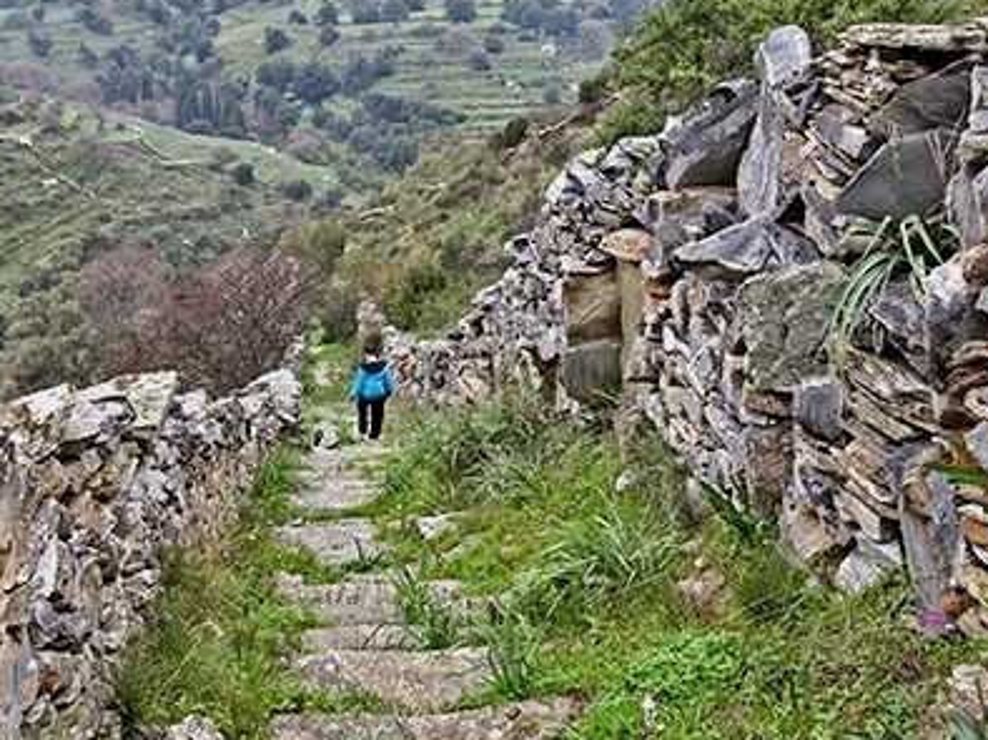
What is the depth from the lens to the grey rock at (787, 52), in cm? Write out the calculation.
Opposite edges: (783, 25), (782, 86)
True size across the view ≈ 31.4 cm
Size in pixels = √((783 - 782)² + (86 - 25)²) = 61 px
Focal length ≈ 1250 px
Depth = focal length × true size / size in pixels = 1250 × 31.4 / 61 = 643.4 cm
